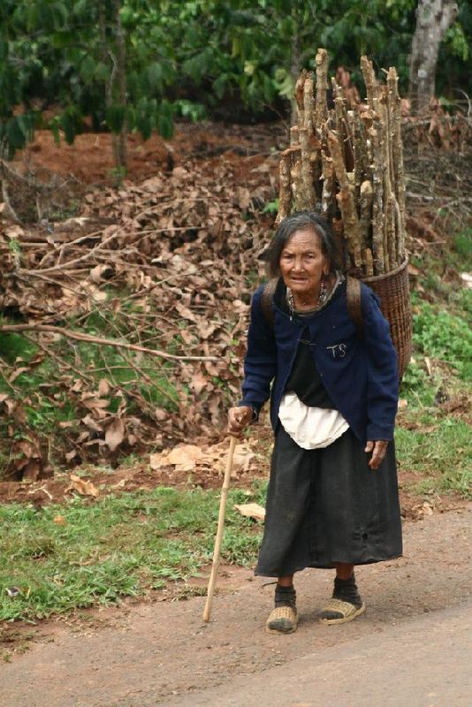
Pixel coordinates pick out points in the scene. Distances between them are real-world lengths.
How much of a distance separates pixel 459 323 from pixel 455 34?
545 centimetres

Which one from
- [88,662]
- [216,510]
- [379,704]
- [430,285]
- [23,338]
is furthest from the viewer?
[430,285]

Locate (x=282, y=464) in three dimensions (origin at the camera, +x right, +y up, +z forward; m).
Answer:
(0.18, -0.42, 8.95)

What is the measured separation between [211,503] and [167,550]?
1.16 metres

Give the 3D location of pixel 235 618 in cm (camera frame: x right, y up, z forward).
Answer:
(0, -107, 945)

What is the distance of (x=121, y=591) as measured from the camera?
9.84 m

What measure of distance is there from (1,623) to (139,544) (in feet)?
5.44

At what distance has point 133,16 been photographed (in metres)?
20.7

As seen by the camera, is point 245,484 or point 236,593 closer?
point 236,593

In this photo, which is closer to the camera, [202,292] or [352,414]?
[352,414]

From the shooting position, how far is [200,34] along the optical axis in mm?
20859

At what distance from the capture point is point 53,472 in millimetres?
13469

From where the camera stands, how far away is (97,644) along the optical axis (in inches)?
352

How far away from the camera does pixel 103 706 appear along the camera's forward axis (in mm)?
7852

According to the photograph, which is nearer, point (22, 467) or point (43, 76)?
point (22, 467)

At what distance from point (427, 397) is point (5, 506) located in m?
4.51

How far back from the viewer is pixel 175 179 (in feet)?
64.2

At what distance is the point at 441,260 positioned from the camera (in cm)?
2008

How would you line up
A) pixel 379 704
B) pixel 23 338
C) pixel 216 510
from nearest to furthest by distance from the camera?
pixel 379 704 → pixel 216 510 → pixel 23 338

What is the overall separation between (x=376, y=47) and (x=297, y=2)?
99.5 inches

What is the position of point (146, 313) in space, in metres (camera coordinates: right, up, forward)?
(-0.60, 0.27, 15.77)

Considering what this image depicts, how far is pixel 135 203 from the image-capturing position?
18.6 meters

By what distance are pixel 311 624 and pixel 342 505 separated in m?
0.63
